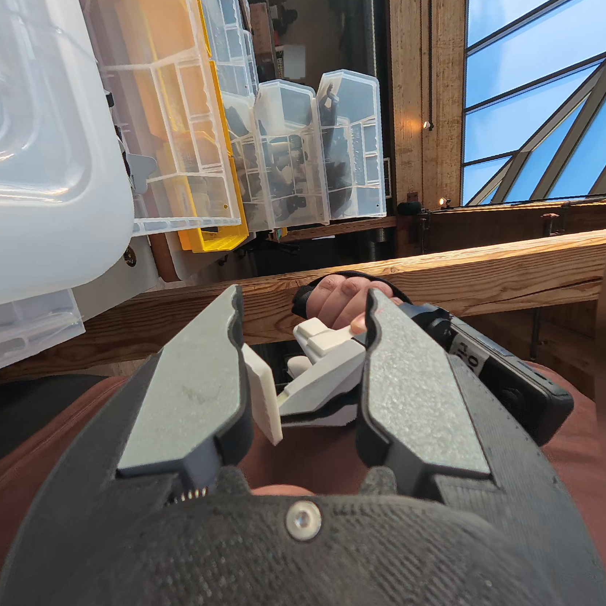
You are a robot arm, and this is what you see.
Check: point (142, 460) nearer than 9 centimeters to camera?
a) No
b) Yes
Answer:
b
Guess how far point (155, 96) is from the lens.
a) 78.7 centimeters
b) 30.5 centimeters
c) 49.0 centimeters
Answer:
c
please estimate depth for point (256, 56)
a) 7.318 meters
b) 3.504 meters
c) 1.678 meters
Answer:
b
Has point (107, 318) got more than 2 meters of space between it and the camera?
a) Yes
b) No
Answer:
b
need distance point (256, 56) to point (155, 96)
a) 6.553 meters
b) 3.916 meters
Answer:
b
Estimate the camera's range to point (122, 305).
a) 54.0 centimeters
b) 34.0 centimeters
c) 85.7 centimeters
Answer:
c
